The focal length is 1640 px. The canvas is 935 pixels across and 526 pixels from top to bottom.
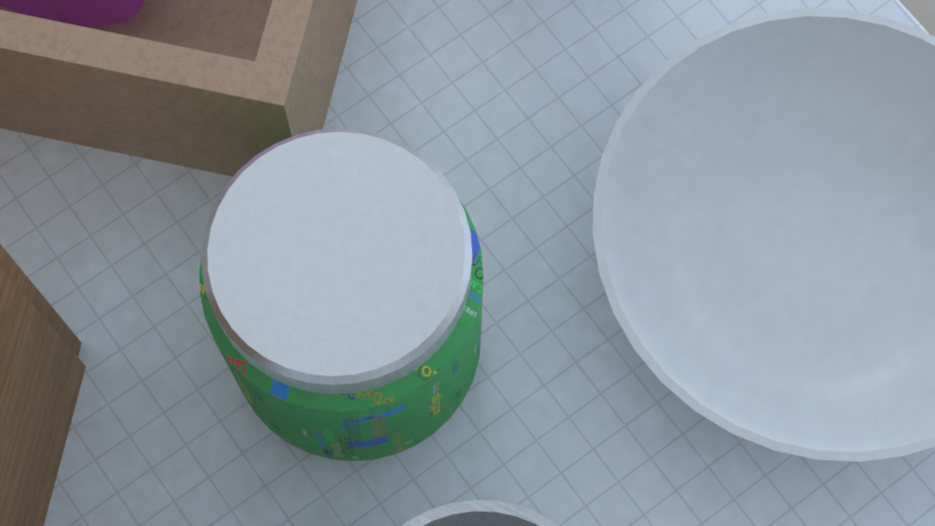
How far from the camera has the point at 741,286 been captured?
565mm

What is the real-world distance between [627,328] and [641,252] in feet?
0.138

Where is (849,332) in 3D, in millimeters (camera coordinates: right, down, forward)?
(130, 24, 560)

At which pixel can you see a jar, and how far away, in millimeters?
(345, 292), 465 millimeters

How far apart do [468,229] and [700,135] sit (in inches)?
5.18

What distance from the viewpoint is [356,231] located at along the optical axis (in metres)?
0.471

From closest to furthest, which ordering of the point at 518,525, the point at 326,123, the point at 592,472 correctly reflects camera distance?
the point at 518,525
the point at 592,472
the point at 326,123

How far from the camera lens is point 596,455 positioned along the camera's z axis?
1.805 ft

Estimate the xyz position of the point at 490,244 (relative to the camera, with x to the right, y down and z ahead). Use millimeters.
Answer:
(8, -7, 574)

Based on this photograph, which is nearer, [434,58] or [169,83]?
[169,83]

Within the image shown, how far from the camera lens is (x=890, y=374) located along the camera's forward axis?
551mm

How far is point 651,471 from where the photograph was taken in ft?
1.800

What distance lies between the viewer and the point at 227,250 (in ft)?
1.540

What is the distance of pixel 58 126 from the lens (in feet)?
1.874

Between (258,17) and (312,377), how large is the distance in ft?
0.616

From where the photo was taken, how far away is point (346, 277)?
1.532 feet

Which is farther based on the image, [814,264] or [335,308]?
[814,264]

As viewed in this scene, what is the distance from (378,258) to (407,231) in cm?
1.2
